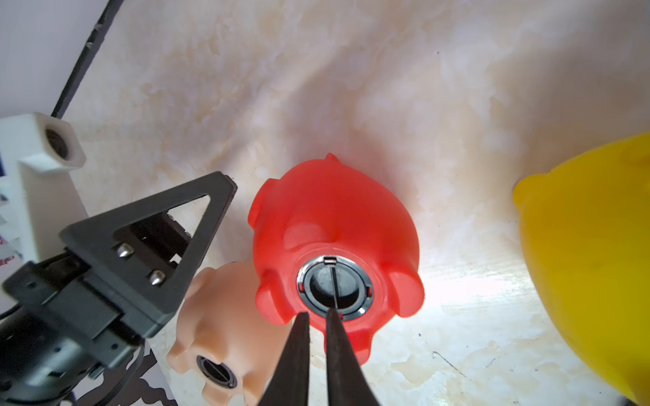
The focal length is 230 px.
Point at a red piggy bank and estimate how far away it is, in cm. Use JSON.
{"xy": [337, 247], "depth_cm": 11.6}
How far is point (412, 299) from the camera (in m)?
0.111
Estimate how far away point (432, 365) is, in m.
0.216
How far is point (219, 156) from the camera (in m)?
0.271
